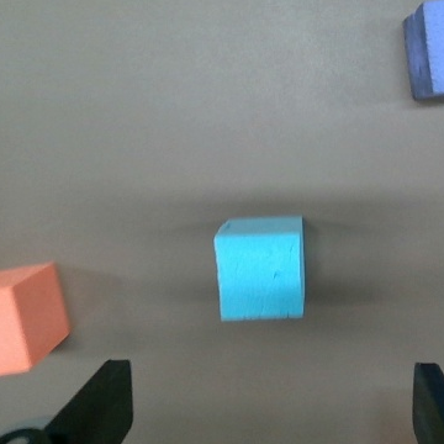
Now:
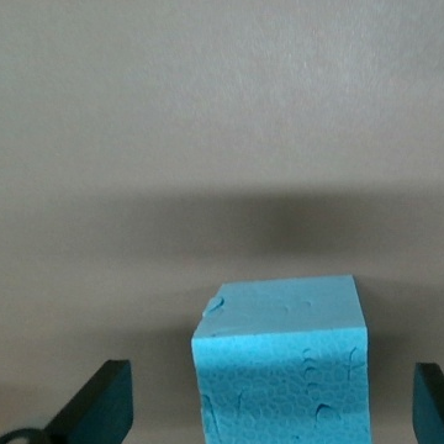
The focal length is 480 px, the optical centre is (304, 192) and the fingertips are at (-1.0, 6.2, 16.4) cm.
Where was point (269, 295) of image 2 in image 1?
[253, 223]
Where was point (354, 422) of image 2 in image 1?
[292, 282]
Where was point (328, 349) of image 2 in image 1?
[280, 245]
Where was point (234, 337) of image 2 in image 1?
[234, 237]
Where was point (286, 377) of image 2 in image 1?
[259, 258]
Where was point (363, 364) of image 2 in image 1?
[297, 252]
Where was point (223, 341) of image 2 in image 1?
[229, 238]
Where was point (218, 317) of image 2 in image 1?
[227, 230]
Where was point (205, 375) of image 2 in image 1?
[220, 253]
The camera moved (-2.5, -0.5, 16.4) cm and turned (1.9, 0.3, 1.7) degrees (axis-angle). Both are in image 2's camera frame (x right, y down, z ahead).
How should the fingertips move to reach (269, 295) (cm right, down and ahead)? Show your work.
Same point in image 1: (253, 223)
Lens distortion: small
Corrected for the turn = (253, 223) rotated by (-1.9, -0.3, -1.7) degrees = (251, 241)
Shift in y = 241 - 295 = -54 px
Pixels from centre = 241 - 192 = 49 px
Depth = (focal length * move down - pixels from centre * move ahead) / shift = (480 * (-0.5) - 49 * 16.4) / (-54) = (-240 - 803.6) / (-54) = -1043.6 / (-54) = 19.3 cm
Right of the camera = (x - centre x) * depth / focal length = (269 - 304) * 19.3 / 480 = -1.4 cm
Down from the camera = (y - centre y) * depth / focal length = (295 - 192) * 19.3 / 480 = 4.1 cm
From the fingertips = (right, down, depth) - fingertips = (-1.4, 4.1, 19.3) - (-1.0, 6.2, 16.4) = (-0.4, -2.1, 2.9) cm
Between the fingers? no
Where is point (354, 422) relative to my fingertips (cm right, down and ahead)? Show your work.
Same point in image 1: (292, 282)
Lens distortion: small
Corrected for the turn = (292, 282) rotated by (-1.9, -0.3, -1.7) degrees = (292, 299)
Shift in y = 299 - 422 = -123 px
Pixels from centre = 299 - 192 = 107 px
Depth = (focal length * move down - pixels from centre * move ahead) / shift = (480 * (-0.5) - 107 * 16.4) / (-123) = (-240 - 1754.8) / (-123) = -1994.8 / (-123) = 16.2 cm
Right of the camera = (x - centre x) * depth / focal length = (354 - 304) * 16.2 / 480 = 1.7 cm
Down from the camera = (y - centre y) * depth / focal length = (422 - 192) * 16.2 / 480 = 7.8 cm
From the fingertips = (right, down, depth) - fingertips = (1.7, 7.8, 16.2) - (-1.0, 6.2, 16.4) = (2.7, 1.6, -0.2) cm
Between the fingers? maybe
